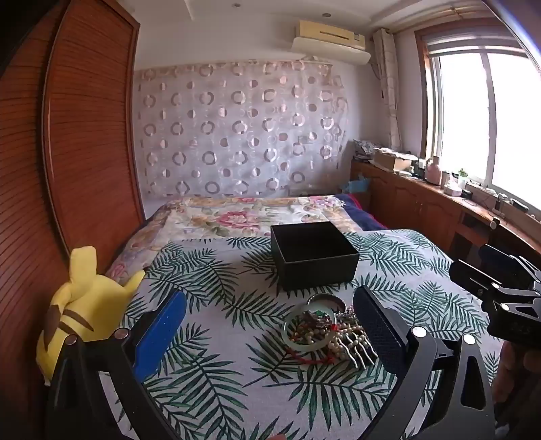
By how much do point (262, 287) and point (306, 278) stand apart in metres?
0.075

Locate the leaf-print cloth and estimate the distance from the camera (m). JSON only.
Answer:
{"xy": [216, 382], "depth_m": 0.183}

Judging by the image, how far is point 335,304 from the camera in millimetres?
294

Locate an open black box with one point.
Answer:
(314,257)

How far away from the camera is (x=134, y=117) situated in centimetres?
162.8

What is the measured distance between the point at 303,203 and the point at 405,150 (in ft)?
4.614

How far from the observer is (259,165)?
2.131 metres

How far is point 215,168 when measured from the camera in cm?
206.6

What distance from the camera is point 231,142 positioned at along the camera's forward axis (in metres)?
1.975

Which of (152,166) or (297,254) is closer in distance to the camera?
(297,254)

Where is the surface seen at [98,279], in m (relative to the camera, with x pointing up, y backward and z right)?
(-0.143, -0.441, -0.502)

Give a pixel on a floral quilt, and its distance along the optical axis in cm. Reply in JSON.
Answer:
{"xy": [236, 213], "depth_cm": 136.7}

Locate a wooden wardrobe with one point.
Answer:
(84, 135)

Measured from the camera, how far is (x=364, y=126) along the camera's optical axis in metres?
2.061

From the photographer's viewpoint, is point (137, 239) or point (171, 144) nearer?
point (137, 239)

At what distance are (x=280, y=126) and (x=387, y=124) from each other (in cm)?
120.5

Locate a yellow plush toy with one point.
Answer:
(84, 304)

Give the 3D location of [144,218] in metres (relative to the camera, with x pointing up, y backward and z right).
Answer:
(0.089, -1.289, -0.891)

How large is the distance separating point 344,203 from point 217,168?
52.21 inches

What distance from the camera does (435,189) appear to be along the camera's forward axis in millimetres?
1184

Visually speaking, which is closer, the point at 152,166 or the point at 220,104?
the point at 220,104

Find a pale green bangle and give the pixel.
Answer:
(298, 342)

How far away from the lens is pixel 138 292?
0.303 m
